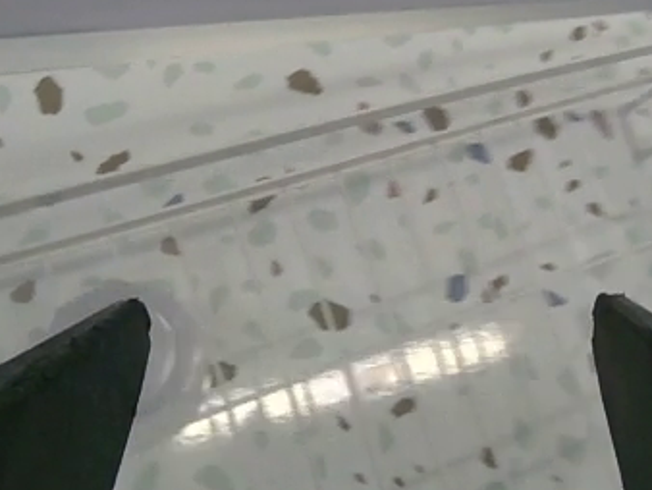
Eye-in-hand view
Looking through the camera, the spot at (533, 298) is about forty-one centimetres away.
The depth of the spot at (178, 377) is thirty-six centimetres.
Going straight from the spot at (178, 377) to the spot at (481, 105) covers twenty-two centimetres.
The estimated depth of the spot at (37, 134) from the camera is thirty-seven centimetres.
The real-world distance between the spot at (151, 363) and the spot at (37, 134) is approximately twelve centimetres.
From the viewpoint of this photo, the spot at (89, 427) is thirteen centimetres away.
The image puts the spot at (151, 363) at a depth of thirty-six centimetres.
